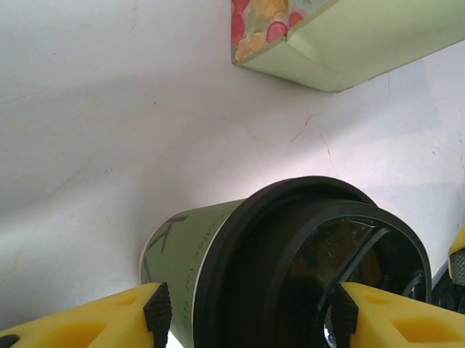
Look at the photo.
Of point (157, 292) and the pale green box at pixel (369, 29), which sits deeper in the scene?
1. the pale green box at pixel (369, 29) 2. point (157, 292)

1.

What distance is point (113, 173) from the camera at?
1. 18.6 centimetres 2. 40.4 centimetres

1.

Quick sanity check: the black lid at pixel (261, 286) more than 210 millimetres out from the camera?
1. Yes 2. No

2.

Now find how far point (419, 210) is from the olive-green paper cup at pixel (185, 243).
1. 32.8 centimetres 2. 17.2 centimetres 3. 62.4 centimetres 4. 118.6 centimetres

1.

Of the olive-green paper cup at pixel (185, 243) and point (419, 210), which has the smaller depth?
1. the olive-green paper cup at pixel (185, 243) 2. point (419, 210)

1.

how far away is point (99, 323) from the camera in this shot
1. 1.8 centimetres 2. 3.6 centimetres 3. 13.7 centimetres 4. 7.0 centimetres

4.

